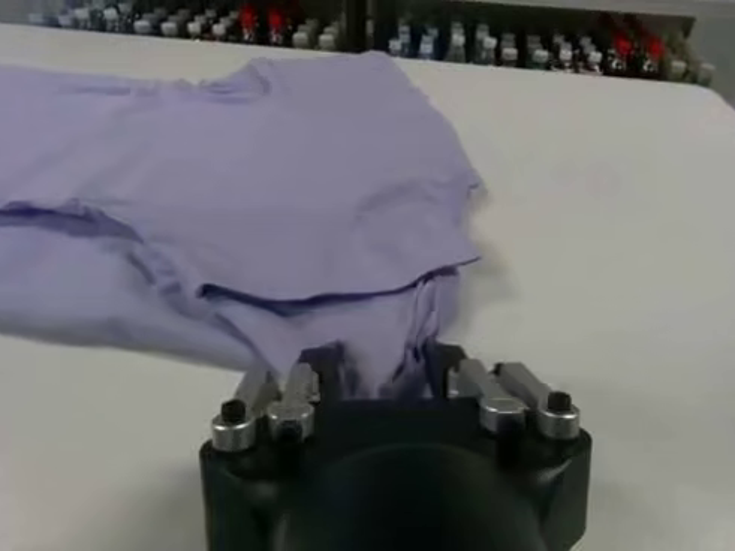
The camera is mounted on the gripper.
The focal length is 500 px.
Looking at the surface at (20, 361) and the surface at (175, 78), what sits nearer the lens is the surface at (20, 361).
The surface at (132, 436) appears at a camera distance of 209 mm.
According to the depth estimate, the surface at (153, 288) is 269 mm from the camera.
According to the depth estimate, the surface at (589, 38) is 1335 mm from the camera.
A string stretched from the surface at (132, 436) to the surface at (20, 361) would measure 75 mm.
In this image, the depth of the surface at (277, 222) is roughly 311 mm.
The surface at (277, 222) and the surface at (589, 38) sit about 1372 mm from each other.
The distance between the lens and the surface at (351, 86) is 477 mm.
